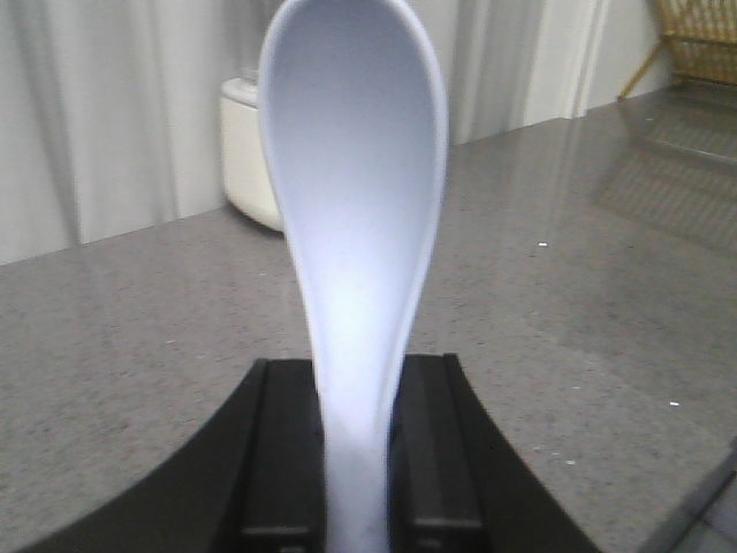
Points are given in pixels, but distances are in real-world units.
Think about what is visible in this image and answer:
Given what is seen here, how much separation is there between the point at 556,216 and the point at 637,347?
297 millimetres

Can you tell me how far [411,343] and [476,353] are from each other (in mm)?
60

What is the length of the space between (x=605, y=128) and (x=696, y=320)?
70.7cm

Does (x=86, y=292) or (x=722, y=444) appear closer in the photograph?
(x=722, y=444)

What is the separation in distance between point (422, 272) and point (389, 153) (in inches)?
0.95

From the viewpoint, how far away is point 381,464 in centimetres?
10.1

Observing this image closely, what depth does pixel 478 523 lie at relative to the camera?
0.243 ft

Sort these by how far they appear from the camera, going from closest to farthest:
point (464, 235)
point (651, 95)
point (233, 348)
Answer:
point (233, 348) < point (464, 235) < point (651, 95)

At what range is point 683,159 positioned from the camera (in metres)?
1.021

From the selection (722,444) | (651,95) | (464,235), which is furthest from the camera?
(651,95)

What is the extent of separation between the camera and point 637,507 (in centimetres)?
39.1

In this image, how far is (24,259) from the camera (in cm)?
67.7

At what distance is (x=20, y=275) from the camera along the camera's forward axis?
0.641 meters

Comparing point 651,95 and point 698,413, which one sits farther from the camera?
point 651,95

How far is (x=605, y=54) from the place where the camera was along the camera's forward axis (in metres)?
1.266

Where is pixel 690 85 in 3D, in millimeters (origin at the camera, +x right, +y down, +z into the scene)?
(881, -442, 1510)

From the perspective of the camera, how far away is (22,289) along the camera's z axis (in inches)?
24.29

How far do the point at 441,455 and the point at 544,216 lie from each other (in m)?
0.763

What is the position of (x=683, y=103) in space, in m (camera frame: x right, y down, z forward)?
(0.791, -0.363, 1.384)

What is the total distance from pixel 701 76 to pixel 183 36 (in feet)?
4.307

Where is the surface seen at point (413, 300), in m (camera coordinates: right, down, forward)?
(0.011, 0.009, 0.111)

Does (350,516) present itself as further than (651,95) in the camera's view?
No

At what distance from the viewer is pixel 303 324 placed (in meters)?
0.558
